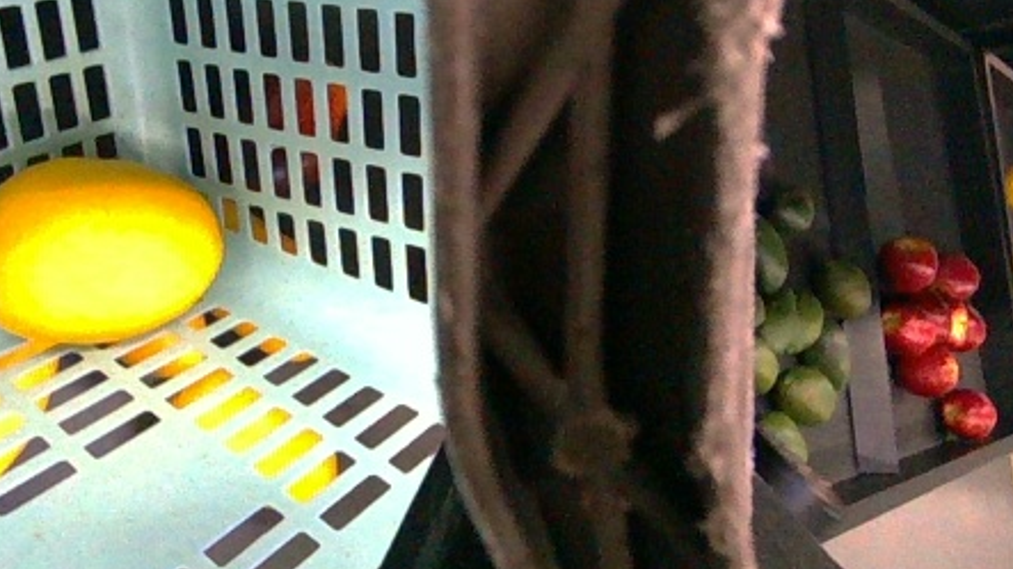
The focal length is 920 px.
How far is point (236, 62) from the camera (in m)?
0.31
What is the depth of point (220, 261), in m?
0.32
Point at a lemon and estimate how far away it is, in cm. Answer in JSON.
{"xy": [88, 254], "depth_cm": 28.3}
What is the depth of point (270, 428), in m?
0.28
